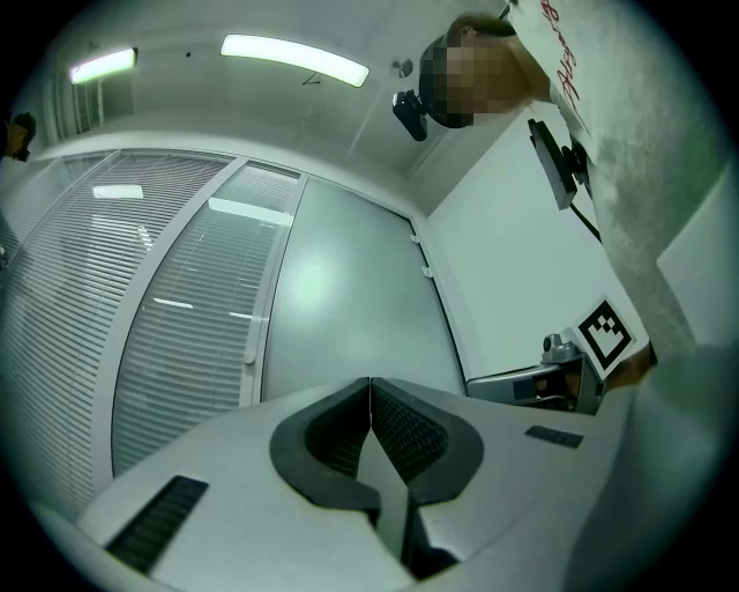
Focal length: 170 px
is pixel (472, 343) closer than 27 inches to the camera no
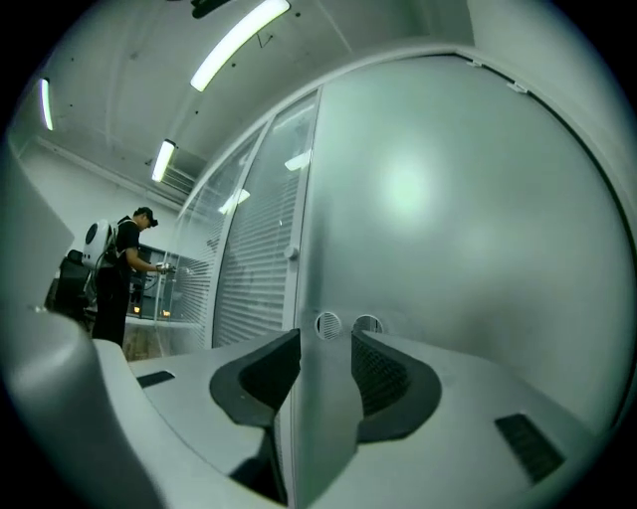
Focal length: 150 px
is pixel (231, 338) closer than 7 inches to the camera no
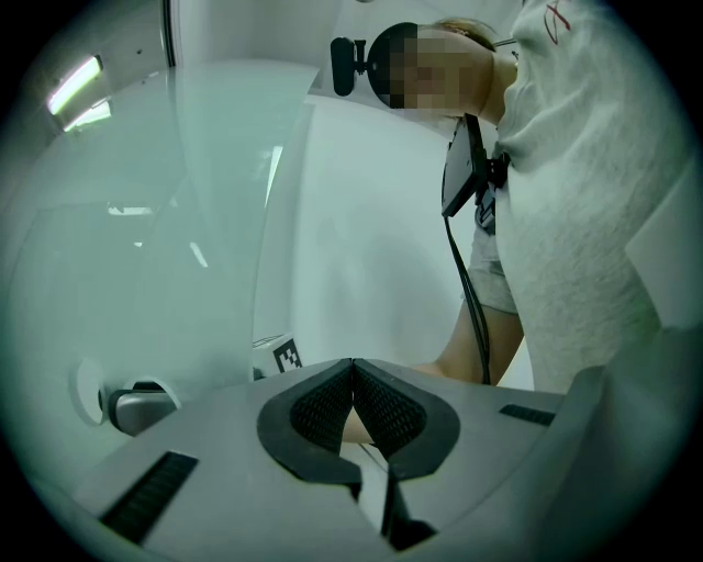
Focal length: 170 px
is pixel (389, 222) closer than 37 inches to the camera yes
